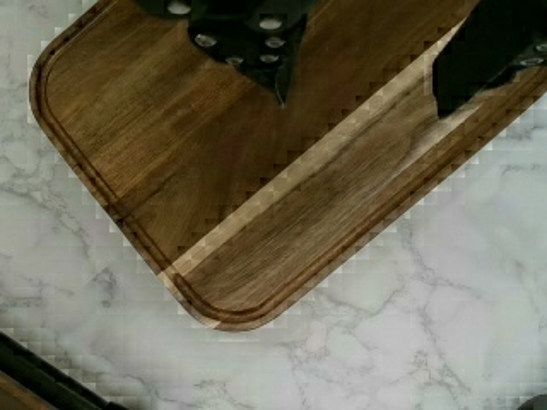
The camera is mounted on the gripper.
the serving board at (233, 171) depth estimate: 44.4 centimeters
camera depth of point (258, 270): 43.3 centimeters
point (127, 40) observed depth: 46.6 centimeters
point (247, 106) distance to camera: 45.0 centimeters
